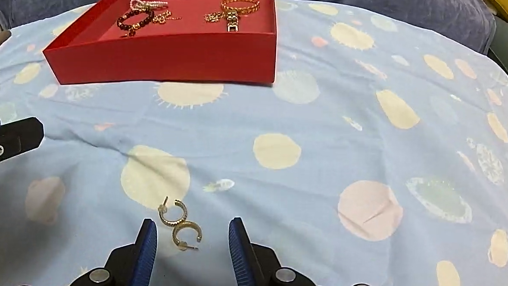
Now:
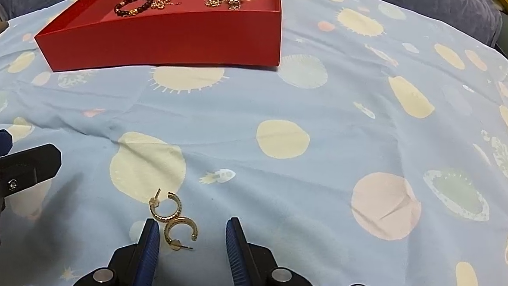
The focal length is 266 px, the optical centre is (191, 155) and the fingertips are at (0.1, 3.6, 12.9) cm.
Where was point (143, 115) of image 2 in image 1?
[150, 129]
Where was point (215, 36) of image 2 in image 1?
[215, 55]
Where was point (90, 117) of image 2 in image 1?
[101, 130]
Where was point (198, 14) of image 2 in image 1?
[199, 35]
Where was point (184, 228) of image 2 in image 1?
[190, 231]
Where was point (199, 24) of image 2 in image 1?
[200, 44]
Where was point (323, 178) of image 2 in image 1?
[313, 186]
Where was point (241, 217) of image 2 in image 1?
[244, 218]
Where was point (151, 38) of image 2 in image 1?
[155, 56]
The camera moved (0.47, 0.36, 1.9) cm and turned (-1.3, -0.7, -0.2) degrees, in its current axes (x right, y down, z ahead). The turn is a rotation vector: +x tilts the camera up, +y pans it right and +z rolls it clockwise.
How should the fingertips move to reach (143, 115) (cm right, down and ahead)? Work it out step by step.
Match in image 1: (150, 129)
Lens distortion: small
With the camera's turn undone = (150, 129) rotated by (1.3, 0.7, 0.2) degrees = (153, 123)
Disparity in x = 153 - 143 = 10 px
Pixels from centre = 153 - 191 = -38 px
Depth = (focal length * move right - pixels from centre * move ahead) / disparity = (266 * 0.47 - (-38) * 1.9) / 10 = (125.02 - (-72.2)) / 10 = 197.22 / 10 = 19.7 cm
Right of the camera = (x - centre x) * depth / focal length = (143 - 191) * 19.7 / 266 = -3.6 cm
Down from the camera = (y - centre y) * depth / focal length = (115 - 155) * 19.7 / 266 = -3.0 cm
From the fingertips = (right, down, depth) - fingertips = (-3.6, -3.0, 19.7) - (0.1, 3.6, 12.9) = (-3.7, -6.6, 6.8) cm
Between the fingers? no
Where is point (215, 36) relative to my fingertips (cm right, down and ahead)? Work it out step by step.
Match in image 1: (215, 55)
Lens distortion: too large to triangulate
Depth by eye ≈ 19.0 cm
Right of the camera ≈ 1.9 cm
Down from the camera ≈ -9.2 cm
From the fingertips = (right, down, depth) - fingertips = (1.9, -9.2, 19.0) - (0.1, 3.6, 12.9) = (1.8, -12.8, 6.1) cm
Between the fingers? no
